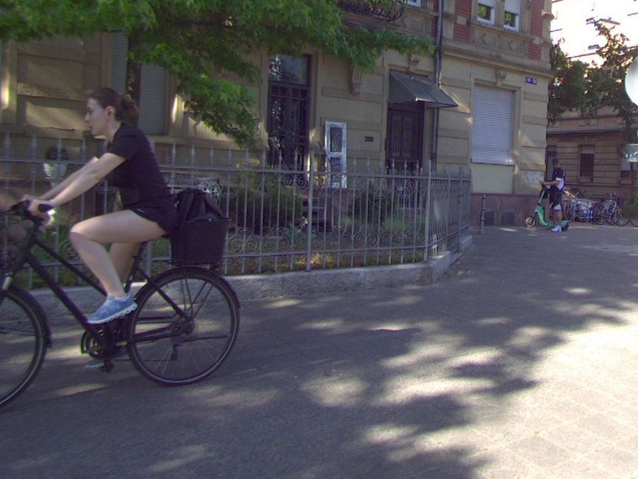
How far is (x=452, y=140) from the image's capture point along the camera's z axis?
14.8 metres

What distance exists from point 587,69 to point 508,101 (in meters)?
8.30

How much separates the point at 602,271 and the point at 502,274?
1.76 meters

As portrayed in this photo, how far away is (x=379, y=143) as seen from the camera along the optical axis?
1387cm

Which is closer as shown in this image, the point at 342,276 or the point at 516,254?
the point at 342,276

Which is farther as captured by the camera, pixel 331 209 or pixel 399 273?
pixel 331 209

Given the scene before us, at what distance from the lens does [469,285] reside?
7150mm

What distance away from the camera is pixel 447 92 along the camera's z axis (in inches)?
549

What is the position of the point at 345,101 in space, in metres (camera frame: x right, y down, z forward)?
(0.60, -2.94, 13.34)

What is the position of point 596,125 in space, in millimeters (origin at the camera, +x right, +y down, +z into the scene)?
(16312, -6374, 33629)

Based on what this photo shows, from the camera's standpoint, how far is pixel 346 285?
668cm

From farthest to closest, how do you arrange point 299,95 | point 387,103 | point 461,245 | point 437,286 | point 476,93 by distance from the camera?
point 476,93 → point 387,103 → point 299,95 → point 461,245 → point 437,286

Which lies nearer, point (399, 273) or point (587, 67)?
point (399, 273)

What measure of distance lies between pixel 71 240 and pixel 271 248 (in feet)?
13.9

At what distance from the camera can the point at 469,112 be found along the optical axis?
1492cm

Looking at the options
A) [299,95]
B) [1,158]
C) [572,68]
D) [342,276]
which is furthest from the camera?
[572,68]

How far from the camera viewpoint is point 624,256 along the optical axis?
10.4 metres

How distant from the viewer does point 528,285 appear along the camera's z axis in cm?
744

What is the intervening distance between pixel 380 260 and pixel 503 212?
9.52 metres

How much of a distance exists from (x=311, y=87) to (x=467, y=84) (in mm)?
4363

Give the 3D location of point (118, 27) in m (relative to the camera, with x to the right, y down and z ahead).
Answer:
(-1.71, -1.76, 5.40)

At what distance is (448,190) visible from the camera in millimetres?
8501

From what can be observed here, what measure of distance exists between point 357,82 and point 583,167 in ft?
86.9
